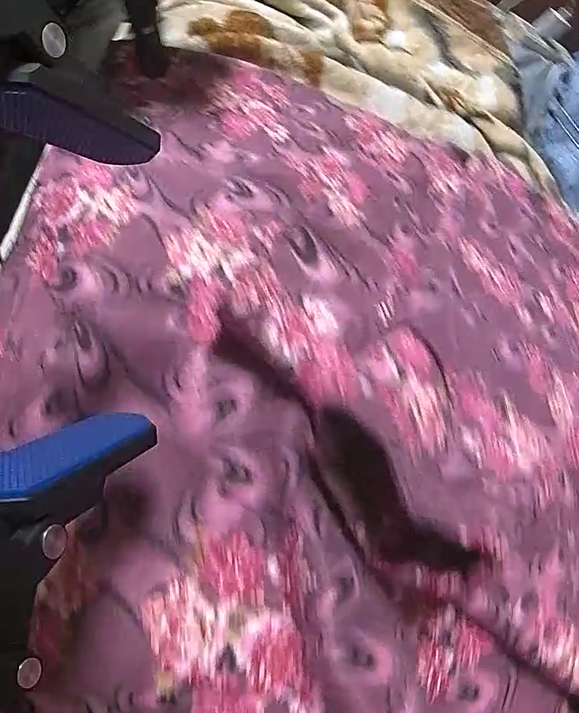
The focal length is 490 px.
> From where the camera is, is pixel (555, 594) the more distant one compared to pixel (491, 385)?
no
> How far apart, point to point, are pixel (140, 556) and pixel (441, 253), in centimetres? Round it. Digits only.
20
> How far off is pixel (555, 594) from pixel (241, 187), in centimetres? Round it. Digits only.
22
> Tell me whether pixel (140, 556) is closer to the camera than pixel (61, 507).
no
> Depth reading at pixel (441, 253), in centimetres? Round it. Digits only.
24
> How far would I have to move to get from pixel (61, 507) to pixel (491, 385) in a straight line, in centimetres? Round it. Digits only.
18
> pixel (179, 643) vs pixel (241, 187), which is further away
pixel (241, 187)
